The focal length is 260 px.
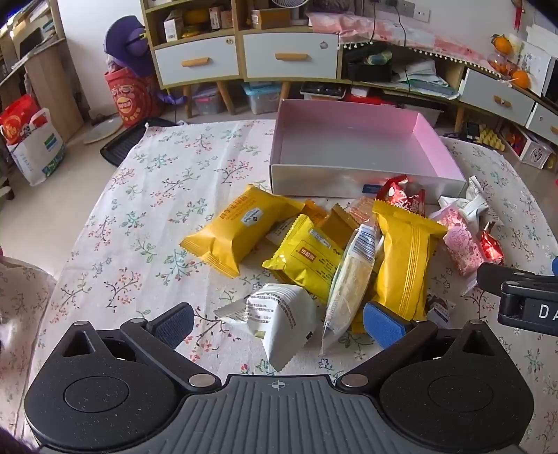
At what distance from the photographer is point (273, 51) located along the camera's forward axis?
0.80m

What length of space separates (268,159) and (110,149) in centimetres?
103.5

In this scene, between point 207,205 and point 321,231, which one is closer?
point 321,231

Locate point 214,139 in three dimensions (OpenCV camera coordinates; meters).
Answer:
(-0.109, -0.172, 0.406)

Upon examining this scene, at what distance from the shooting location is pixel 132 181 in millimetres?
358

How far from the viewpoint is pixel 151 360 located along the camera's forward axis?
68 millimetres

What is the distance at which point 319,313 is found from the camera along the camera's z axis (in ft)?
0.72

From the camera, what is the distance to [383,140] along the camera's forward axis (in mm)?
388

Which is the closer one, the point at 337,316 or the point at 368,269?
the point at 337,316

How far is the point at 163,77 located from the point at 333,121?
0.93 m

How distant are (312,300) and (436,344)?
12.8 centimetres

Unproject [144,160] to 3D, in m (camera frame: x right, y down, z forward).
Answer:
(-0.231, -0.138, 0.388)

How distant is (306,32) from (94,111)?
1.46 metres

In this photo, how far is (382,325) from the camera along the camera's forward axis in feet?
0.38

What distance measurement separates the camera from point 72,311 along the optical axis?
0.23 metres

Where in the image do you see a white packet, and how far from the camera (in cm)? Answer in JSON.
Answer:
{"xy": [279, 318], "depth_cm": 17.4}

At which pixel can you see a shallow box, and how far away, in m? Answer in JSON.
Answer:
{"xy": [349, 175], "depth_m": 0.278}

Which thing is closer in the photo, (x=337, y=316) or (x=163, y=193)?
(x=337, y=316)

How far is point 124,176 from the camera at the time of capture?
36.8 cm
